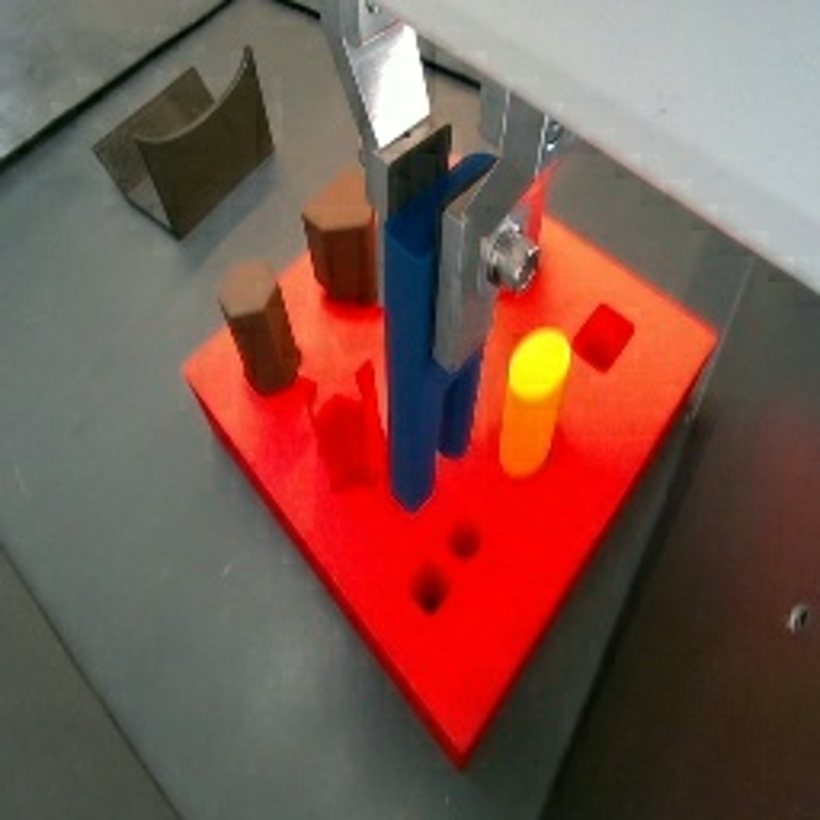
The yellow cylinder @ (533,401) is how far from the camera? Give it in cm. 22.1 cm
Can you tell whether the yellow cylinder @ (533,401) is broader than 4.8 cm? no
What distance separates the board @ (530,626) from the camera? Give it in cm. 22.6 cm
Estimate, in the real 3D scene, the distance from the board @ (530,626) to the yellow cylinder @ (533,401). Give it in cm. 7.6 cm
